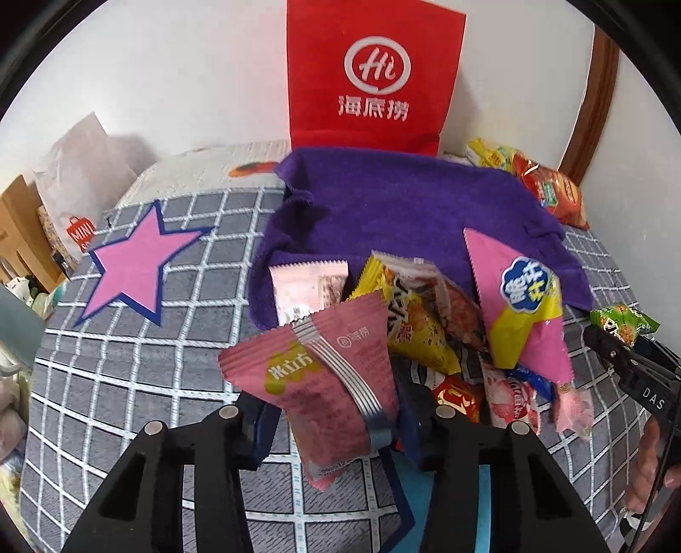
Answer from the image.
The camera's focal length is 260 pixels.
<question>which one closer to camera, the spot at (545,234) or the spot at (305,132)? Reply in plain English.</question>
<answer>Measured from the camera, the closer of the spot at (545,234) and the spot at (305,132) is the spot at (545,234).</answer>
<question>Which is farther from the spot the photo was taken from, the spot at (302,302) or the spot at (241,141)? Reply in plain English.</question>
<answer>As for the spot at (302,302) and the spot at (241,141), the farther away is the spot at (241,141).</answer>
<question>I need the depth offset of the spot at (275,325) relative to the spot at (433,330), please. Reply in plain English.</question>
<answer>Behind the spot at (433,330), at a greater camera distance, sits the spot at (275,325), by 3.0 centimeters.</answer>
